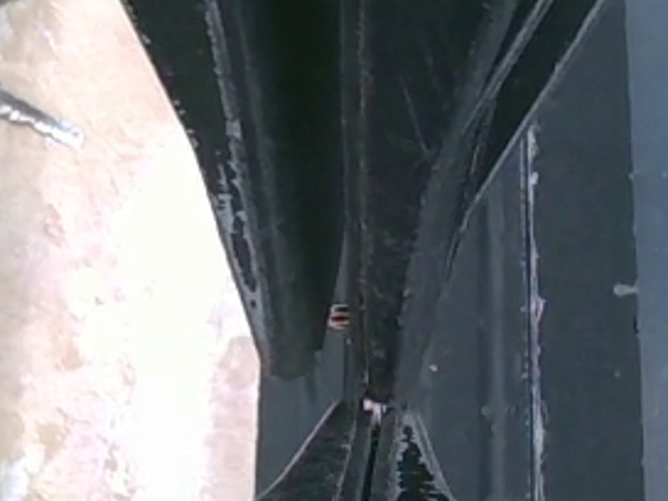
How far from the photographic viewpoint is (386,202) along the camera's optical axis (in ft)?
0.329

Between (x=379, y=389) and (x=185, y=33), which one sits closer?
(x=185, y=33)

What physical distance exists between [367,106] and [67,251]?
22.9cm

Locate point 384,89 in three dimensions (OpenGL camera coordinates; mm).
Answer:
(5, 15, -91)

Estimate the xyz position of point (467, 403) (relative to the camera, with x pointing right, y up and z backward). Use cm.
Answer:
(4.8, -5.5, -34.0)

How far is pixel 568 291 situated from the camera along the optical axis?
363 mm

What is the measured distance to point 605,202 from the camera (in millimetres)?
378

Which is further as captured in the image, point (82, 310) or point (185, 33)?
point (82, 310)

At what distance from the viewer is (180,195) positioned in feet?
1.058

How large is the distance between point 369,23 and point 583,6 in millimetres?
53

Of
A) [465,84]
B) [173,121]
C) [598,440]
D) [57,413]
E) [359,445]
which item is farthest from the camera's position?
[598,440]

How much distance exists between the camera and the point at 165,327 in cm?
31.1

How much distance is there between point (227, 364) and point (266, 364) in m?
0.188

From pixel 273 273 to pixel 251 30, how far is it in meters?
0.033

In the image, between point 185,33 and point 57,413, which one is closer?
point 185,33

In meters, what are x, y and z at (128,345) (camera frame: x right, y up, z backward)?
(-0.063, -0.030, -0.306)

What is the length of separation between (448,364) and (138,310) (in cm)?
10.9

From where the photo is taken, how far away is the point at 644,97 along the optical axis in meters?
0.399

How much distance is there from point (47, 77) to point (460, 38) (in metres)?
0.254

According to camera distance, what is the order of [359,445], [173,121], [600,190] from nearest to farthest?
1. [359,445]
2. [173,121]
3. [600,190]

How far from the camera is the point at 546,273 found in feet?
1.183

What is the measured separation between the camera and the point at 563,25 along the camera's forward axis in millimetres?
128

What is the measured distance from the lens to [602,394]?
0.358 meters
